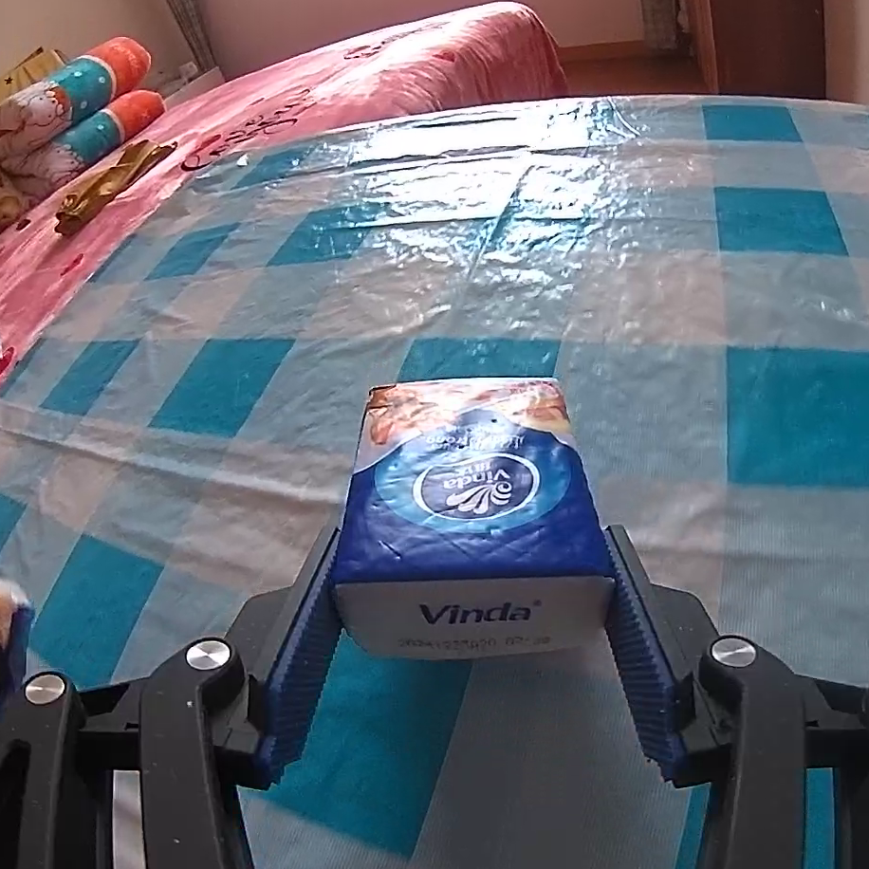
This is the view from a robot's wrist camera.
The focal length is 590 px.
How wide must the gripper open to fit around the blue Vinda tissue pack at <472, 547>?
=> 5.0 cm
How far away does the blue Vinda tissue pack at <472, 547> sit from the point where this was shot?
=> 10.6 cm
